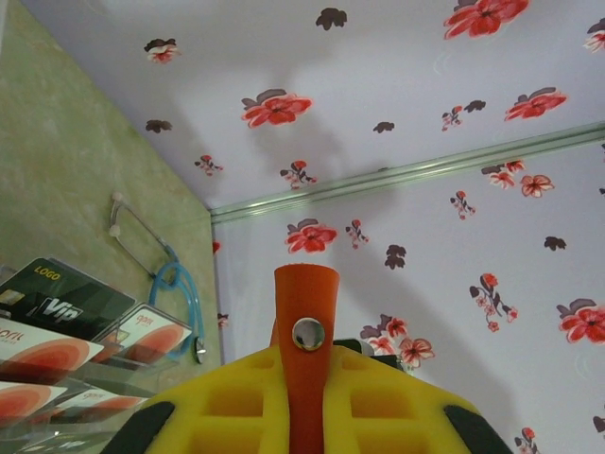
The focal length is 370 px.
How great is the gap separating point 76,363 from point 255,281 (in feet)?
1.951

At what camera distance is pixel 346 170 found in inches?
33.22

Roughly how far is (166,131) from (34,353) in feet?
1.578

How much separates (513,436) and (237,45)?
0.801 m

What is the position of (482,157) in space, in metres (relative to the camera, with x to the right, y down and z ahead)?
(0.414, -0.159, 0.849)

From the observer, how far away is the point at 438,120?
0.737m

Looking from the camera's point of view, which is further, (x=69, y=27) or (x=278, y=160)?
(x=278, y=160)

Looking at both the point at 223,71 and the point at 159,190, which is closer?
the point at 223,71

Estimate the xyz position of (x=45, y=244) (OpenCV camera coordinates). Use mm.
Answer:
(-242, 17, 347)

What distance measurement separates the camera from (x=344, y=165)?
0.827 m

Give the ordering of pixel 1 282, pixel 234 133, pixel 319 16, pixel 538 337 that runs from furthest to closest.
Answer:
pixel 538 337 > pixel 234 133 > pixel 319 16 > pixel 1 282

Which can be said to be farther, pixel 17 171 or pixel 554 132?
pixel 554 132

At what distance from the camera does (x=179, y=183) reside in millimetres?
714

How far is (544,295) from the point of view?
0.742 meters

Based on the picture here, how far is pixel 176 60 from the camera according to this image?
0.511 metres

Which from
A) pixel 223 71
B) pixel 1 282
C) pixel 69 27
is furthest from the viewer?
pixel 223 71

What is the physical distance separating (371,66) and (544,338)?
606mm

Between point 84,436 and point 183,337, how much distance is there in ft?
0.341

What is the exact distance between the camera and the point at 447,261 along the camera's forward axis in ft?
2.605

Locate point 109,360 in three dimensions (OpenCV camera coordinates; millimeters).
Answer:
(-152, 106, 290)

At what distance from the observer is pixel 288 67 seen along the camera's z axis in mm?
561

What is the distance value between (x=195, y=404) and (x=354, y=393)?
0.029 metres

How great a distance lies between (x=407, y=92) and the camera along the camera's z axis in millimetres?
654
